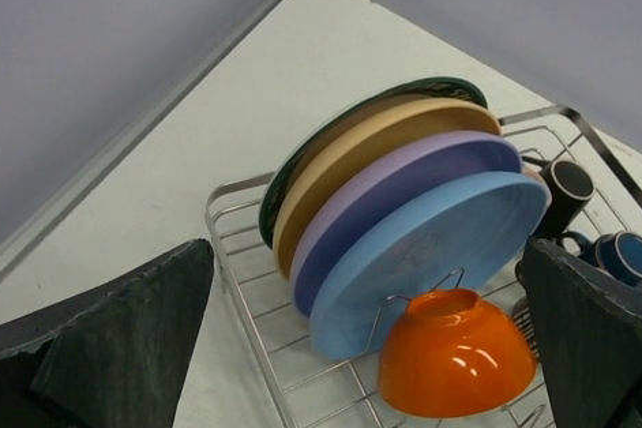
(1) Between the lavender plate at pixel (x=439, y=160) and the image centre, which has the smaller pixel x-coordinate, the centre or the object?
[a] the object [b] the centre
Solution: b
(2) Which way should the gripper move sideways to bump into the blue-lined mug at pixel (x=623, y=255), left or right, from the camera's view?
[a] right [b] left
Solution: a
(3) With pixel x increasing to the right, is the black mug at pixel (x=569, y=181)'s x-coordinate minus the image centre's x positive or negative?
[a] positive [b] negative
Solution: a
